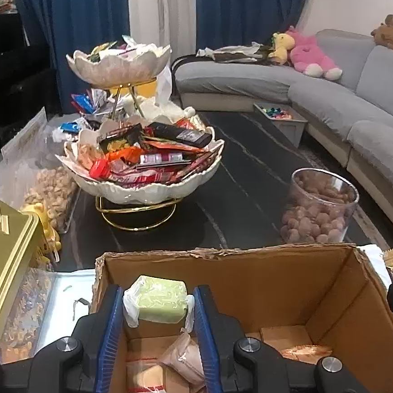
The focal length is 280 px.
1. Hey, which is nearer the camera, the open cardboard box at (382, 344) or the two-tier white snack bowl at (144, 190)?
open cardboard box
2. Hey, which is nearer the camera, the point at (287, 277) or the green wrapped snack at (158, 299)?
green wrapped snack at (158, 299)
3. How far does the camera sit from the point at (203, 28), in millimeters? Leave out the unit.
2188
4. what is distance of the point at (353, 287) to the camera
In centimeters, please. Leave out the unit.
22.6
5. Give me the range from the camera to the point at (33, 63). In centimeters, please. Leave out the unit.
176.8
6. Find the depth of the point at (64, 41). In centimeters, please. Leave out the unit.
194.2
